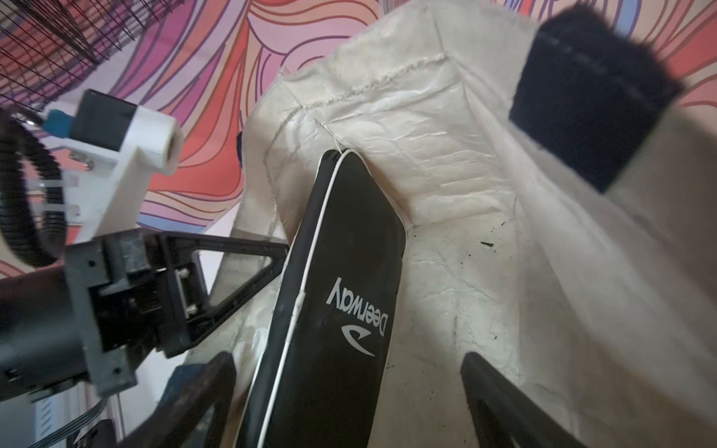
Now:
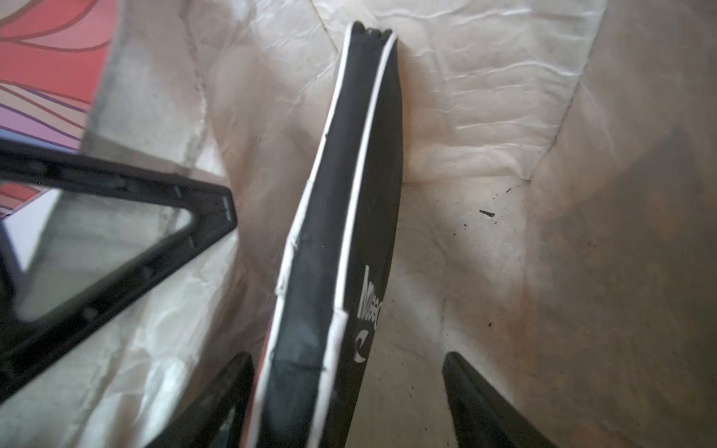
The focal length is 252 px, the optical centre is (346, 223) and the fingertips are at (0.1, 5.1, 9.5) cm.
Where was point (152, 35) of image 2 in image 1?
[255, 184]
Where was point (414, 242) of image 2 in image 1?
[429, 272]
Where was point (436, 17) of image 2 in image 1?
[397, 139]
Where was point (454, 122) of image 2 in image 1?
[438, 182]
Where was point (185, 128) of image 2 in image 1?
[268, 220]
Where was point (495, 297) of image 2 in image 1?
[498, 313]
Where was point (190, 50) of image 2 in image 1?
[269, 180]
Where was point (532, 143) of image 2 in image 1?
[503, 189]
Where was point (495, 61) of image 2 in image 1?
[442, 152]
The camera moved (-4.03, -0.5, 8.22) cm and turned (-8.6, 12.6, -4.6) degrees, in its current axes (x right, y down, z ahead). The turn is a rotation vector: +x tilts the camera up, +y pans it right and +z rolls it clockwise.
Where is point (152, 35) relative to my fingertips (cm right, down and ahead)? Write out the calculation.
Same point in image 1: (255, 184)
Lens distortion: small
Corrected for the turn = (255, 184) rotated by (8.6, -12.6, 4.6) degrees = (186, 126)
Parallax in y = 126 - 35 = 91 px
Pixels from centre = 126 - 223 = -97 px
Depth = (focal length · move down - pixels from centre · move ahead) / parallax = (252 · (-0.5) - (-97) · 8.22) / 91 = (-126 - (-797.34)) / 91 = 671.34 / 91 = 7.4 cm
Right of the camera ≈ -5.7 cm
Down from the camera ≈ -5.2 cm
Offset = (right, down, depth) - fingertips = (-5.7, -5.2, 7.4) - (0.1, 5.1, 9.5) = (-5.8, -10.3, -2.1) cm
Between the fingers? no
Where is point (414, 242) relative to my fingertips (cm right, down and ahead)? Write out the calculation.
Same point in image 1: (429, 272)
Lens distortion: small
Corrected for the turn = (429, 272) rotated by (8.6, -12.6, 4.6) degrees = (367, 236)
Parallax in x = 367 - 414 = -47 px
Pixels from centre = 367 - 346 = 21 px
Depth = (focal length · move right - pixels from centre · move ahead) / parallax = (252 · (-4.03) - 21 · 8.22) / (-47) = (-1015.56 - 172.62) / (-47) = -1188.18 / (-47) = 25.3 cm
Right of the camera = (x - centre x) · depth / focal length = (414 - 346) · 25.3 / 252 = 6.8 cm
Down from the camera = (y - centre y) · depth / focal length = (242 - 223) · 25.3 / 252 = 1.9 cm
Offset = (right, down, depth) - fingertips = (6.8, 1.9, 25.3) - (0.1, 5.1, 9.5) = (6.7, -3.2, 15.8) cm
Between the fingers? no
